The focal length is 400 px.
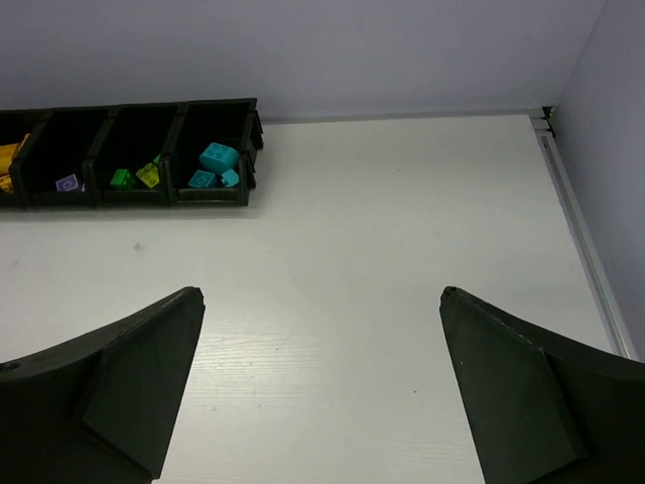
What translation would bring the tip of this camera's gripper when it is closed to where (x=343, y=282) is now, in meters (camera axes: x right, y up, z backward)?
(0.031, -0.035, -0.372)

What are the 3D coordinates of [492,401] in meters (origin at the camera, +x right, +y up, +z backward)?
(0.045, -0.042, -0.103)

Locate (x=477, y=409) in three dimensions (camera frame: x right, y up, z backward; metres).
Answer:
(0.045, -0.049, -0.113)

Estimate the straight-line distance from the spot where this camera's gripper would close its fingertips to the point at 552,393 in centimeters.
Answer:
8.7

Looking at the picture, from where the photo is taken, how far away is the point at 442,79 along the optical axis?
64.9 centimetres

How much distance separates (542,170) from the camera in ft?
1.940

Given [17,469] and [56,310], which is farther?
[56,310]

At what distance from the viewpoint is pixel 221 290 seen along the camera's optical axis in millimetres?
534

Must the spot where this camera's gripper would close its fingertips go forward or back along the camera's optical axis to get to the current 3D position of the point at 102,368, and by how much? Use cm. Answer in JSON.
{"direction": "back", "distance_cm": 6.4}

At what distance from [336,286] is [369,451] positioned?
0.195 m

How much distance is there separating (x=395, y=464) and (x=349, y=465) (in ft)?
0.156

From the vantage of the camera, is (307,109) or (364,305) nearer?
(364,305)

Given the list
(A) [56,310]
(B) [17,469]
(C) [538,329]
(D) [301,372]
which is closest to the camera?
(B) [17,469]

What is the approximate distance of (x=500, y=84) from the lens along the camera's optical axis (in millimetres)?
652

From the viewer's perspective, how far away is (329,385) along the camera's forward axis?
45.2 cm

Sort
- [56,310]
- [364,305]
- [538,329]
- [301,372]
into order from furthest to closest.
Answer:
[56,310] > [364,305] > [301,372] > [538,329]

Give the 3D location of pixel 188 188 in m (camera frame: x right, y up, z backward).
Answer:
(-0.201, 0.081, -0.612)

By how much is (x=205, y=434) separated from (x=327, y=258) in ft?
0.845

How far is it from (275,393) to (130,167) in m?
0.457

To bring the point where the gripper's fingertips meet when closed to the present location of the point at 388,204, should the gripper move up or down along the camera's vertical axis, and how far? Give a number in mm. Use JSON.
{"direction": "up", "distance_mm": 74}

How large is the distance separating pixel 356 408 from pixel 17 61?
29.88 inches

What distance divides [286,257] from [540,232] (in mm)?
347

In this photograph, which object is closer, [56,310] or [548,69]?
[56,310]

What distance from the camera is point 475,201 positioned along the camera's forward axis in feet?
1.876

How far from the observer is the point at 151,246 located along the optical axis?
586 millimetres

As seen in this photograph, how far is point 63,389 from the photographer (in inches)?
2.85

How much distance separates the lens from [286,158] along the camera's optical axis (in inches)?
25.82
